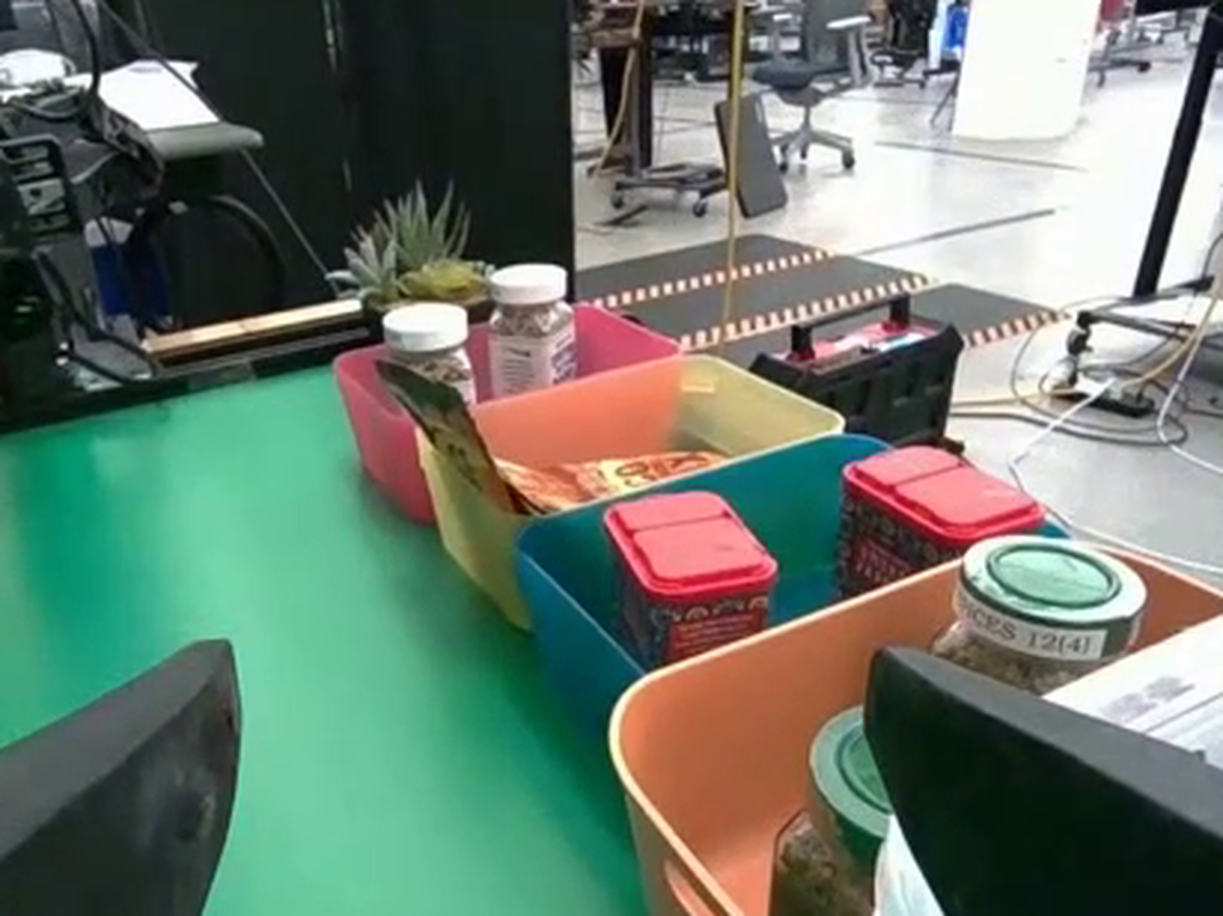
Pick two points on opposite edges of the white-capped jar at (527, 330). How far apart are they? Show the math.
Physical span ≈ 4.8 cm
Edge pixels: (492, 330), (572, 330)
Span in the image = 572 - 492 = 80 px
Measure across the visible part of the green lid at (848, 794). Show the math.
Physical span ≈ 3.2 cm
Edge pixels: (827, 723), (871, 868)
Span in the image = √((871 - 827)² + (868 - 723)²) = 152 px
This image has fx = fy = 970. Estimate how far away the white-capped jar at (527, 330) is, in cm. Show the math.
Distance from the camera = focal length × physical span / span in the image = 970 × 4.8 / 80 = 58.2 cm
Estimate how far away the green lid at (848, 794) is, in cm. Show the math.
Distance from the camera = focal length × physical span / span in the image = 970 × 3.2 / 152 = 20.4 cm
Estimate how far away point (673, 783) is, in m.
0.291
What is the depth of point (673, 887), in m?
0.244
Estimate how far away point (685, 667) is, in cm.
28.1
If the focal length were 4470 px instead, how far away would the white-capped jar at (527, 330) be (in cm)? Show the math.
Distance from the camera = focal length × physical span / span in the image = 4470 × 4.8 / 80 = 268.2 cm
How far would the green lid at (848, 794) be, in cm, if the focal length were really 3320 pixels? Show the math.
Distance from the camera = focal length × physical span / span in the image = 3320 × 3.2 / 152 = 69.9 cm
